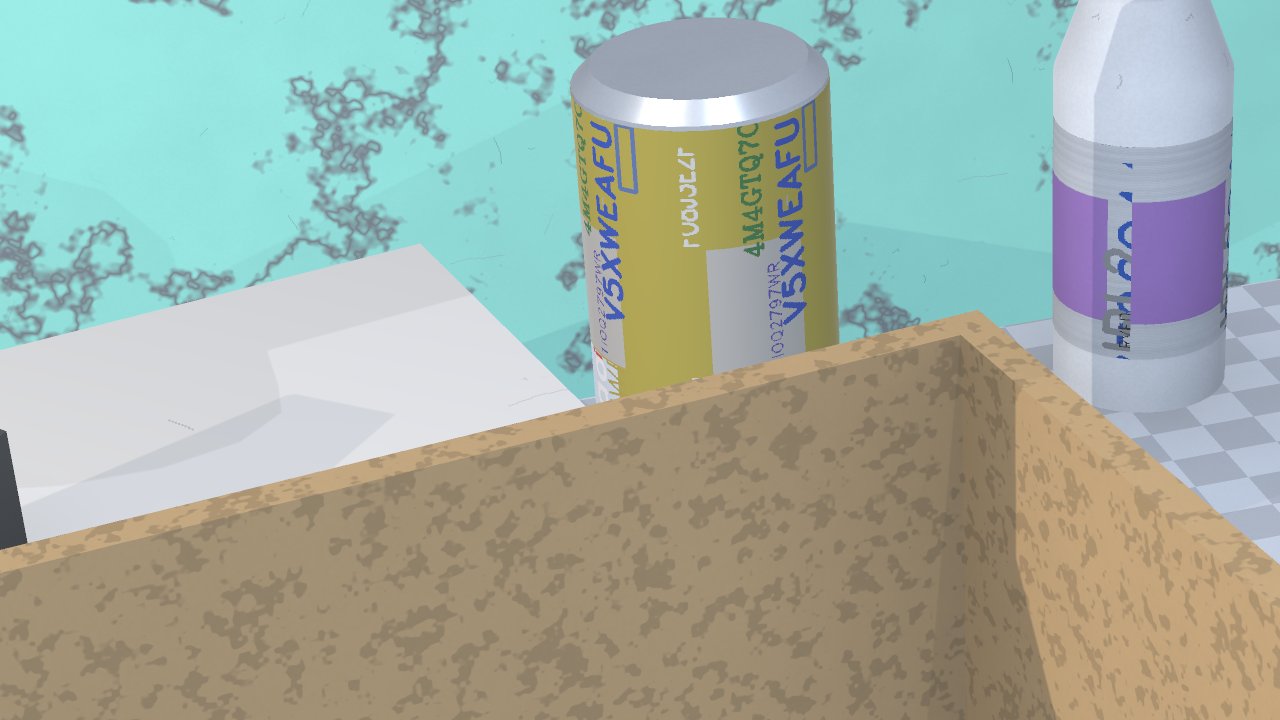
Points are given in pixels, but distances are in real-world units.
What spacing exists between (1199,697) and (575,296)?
2.010 feet

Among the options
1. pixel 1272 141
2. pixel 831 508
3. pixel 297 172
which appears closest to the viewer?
pixel 831 508

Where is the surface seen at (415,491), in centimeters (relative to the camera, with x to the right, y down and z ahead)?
(-2.9, 1.7, 37.4)

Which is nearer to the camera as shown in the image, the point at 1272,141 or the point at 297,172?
the point at 297,172

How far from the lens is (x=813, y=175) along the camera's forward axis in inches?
23.09

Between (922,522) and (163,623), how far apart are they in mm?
108

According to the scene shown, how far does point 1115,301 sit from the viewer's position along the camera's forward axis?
710mm

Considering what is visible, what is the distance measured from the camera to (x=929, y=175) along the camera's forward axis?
0.968 meters

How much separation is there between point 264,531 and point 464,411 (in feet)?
1.238

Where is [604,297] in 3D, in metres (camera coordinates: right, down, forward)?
(-0.007, -0.013, 0.600)

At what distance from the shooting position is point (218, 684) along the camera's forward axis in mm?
375

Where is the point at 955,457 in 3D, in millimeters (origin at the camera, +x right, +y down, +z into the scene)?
(44, 14, 405)

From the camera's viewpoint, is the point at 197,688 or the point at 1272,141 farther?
the point at 1272,141

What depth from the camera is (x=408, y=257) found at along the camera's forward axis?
830 mm

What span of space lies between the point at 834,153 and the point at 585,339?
0.338 feet

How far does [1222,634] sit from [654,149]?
0.249 m

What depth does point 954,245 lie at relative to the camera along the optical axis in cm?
98.3

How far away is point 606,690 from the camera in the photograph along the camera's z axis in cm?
39.9

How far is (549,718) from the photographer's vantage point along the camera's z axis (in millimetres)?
397

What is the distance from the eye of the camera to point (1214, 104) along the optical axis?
27.17 inches

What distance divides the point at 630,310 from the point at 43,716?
245mm

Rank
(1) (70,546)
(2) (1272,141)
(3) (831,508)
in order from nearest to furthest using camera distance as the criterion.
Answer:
(1) (70,546) → (3) (831,508) → (2) (1272,141)

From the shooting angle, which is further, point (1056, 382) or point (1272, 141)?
point (1272, 141)
